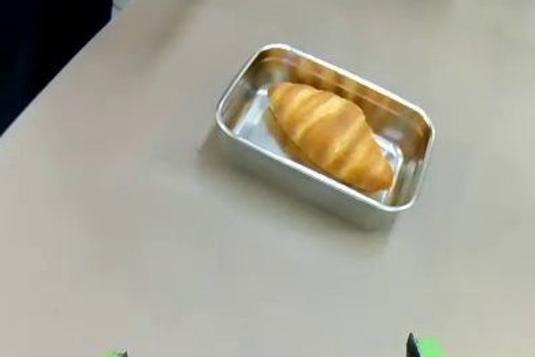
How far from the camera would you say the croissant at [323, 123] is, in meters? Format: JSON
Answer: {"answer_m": 0.43}
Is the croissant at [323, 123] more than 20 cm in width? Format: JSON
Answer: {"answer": false}
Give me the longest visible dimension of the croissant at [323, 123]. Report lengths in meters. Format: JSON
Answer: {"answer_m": 0.14}
